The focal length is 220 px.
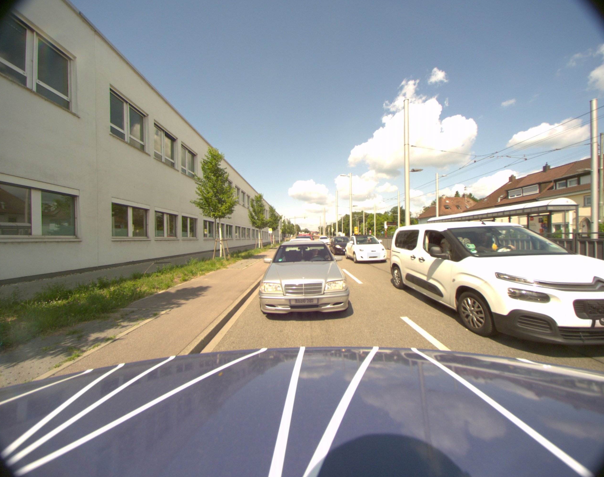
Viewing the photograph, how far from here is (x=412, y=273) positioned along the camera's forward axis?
4.97 meters

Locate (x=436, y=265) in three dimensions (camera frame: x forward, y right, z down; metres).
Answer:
(3.90, 2.43, 0.49)

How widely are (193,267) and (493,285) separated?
34.8 feet

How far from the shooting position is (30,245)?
22.1 ft

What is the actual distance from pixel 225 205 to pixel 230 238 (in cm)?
1418

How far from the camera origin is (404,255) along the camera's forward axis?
5531 mm

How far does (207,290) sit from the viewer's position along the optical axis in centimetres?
639

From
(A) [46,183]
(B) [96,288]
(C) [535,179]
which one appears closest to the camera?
(B) [96,288]

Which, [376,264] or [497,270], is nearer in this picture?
[497,270]

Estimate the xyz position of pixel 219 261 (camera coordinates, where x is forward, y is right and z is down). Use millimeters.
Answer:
(11543, -4390, 1211)

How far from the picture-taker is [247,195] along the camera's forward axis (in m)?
33.2

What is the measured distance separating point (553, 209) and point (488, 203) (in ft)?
99.0

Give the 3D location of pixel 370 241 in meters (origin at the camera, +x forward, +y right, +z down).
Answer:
(13.41, 4.26, 0.22)

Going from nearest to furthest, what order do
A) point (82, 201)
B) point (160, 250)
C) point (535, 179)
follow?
point (82, 201), point (160, 250), point (535, 179)

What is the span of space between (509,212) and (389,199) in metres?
11.8

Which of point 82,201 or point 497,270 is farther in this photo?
point 82,201

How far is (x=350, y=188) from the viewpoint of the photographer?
26.2 metres

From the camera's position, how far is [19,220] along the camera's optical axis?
8446mm

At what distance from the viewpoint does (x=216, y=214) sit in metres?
11.5

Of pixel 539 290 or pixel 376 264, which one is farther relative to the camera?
pixel 376 264

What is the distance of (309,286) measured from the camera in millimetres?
3839

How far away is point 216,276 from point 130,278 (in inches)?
107

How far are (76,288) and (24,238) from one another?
2.39 metres
